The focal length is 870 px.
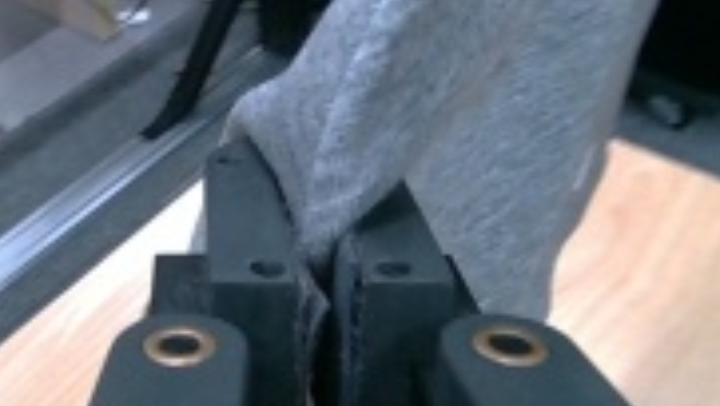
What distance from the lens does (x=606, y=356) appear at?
519mm

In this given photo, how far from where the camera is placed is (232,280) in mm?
81

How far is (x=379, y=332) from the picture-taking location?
8.3cm

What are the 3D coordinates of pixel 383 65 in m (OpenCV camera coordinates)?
(0.002, -0.014, 0.092)

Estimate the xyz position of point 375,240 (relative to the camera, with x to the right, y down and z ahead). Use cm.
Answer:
(0.1, 0.4, 9.0)

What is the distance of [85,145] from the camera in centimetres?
150.2

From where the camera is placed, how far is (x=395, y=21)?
91 mm

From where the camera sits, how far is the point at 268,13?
1.637m

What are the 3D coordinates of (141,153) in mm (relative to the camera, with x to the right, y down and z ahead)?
(-389, -88, 1489)

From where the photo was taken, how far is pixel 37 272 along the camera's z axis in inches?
51.32

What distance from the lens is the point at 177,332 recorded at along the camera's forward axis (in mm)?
72

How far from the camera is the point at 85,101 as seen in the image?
5.222 feet
